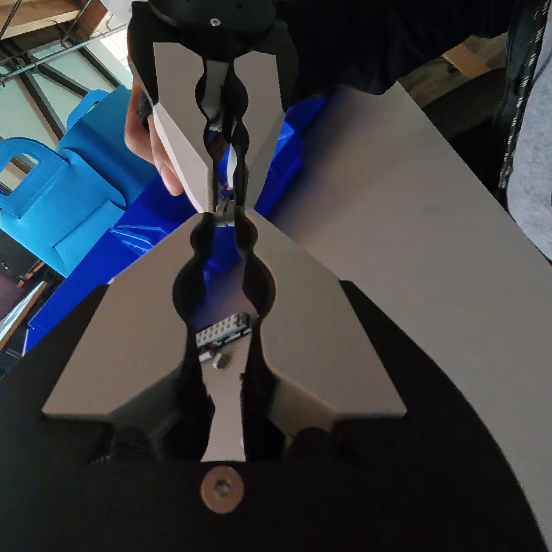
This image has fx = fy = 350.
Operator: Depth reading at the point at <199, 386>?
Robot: 31.6 centimeters.
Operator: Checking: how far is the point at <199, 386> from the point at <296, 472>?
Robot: 27.9 centimeters.
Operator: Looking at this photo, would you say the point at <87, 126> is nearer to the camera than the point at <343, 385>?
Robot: Nope.
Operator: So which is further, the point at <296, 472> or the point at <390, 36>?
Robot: The point at <390, 36>.
